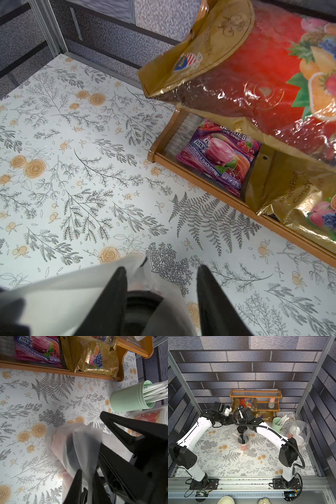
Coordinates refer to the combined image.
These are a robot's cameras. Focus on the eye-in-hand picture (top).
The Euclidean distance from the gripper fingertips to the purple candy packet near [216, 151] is 287 mm.
